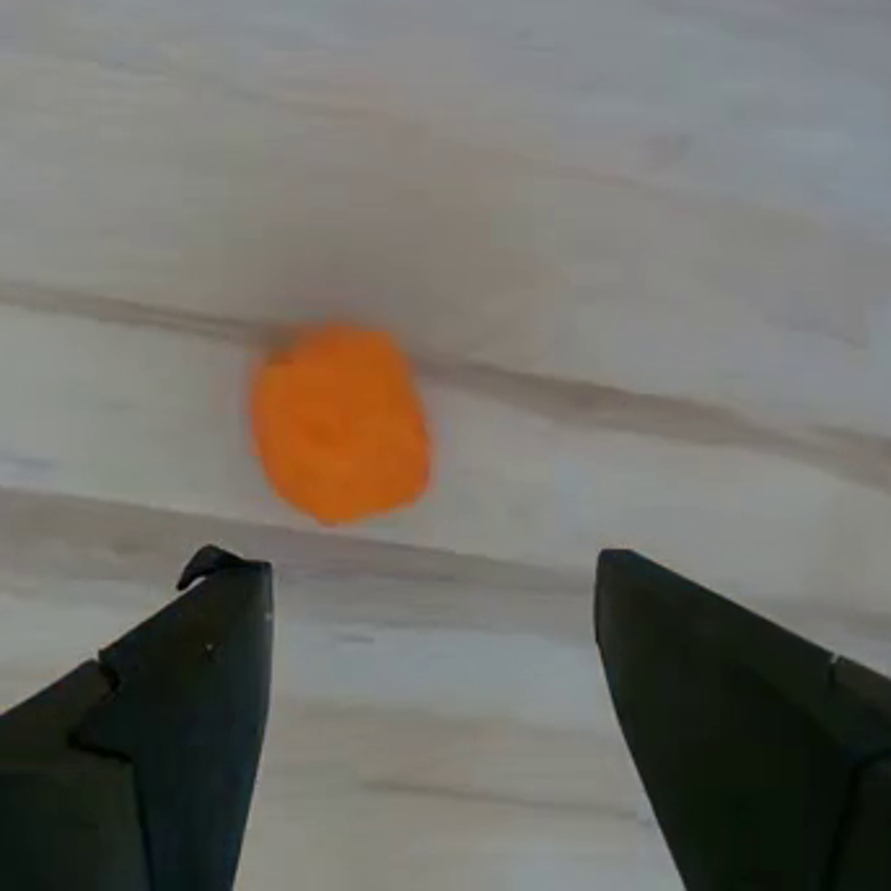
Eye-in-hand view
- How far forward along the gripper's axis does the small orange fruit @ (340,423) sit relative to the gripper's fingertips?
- About 6.4 cm.
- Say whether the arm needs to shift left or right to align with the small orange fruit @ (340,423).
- Left, as far as I can tell.
